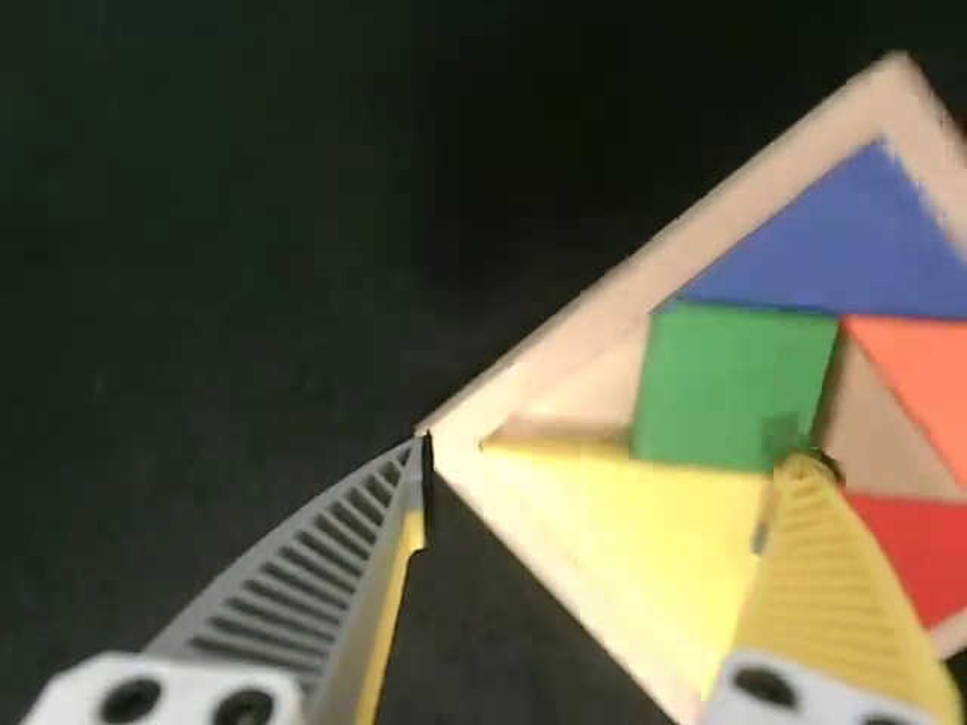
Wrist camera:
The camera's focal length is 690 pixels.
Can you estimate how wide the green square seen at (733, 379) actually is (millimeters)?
36 millimeters
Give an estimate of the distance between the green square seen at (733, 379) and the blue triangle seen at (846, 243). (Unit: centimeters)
3.3 centimeters
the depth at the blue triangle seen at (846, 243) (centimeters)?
12.9 centimeters
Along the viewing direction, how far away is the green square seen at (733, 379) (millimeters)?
138 millimeters
